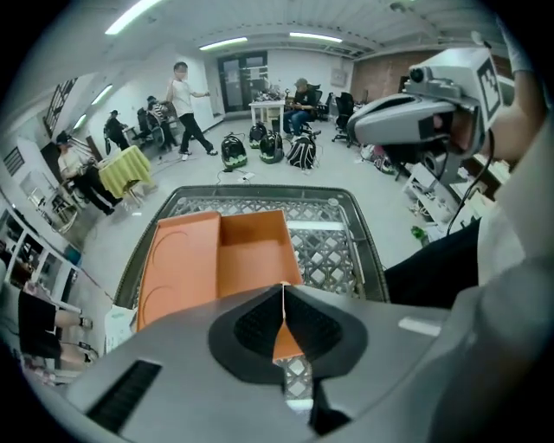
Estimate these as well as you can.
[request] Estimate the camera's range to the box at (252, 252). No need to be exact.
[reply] ~0.3m.
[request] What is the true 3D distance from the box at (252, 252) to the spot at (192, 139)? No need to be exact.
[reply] ~4.2m.
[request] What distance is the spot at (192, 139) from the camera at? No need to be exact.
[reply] ~2.9m.
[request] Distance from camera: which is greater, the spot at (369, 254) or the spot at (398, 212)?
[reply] The spot at (398, 212).
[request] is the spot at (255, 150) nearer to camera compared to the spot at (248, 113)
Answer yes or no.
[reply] Yes.
